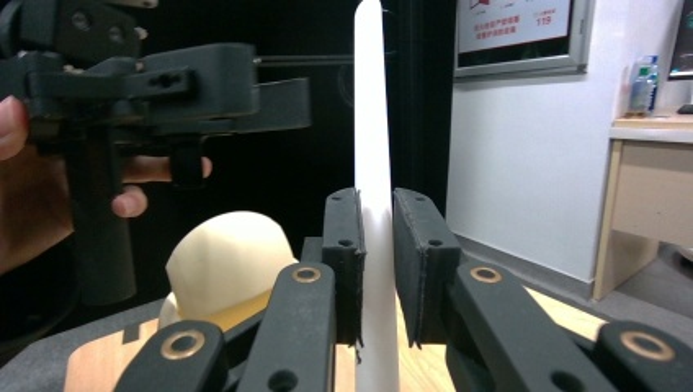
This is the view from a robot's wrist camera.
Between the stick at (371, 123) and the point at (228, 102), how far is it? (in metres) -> Roughly 0.053 metres.
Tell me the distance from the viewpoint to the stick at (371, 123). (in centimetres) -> About 10.0 centimetres from the camera.
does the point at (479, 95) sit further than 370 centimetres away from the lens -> No
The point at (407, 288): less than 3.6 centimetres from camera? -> No
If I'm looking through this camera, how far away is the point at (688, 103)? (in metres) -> About 1.364 metres from the camera.
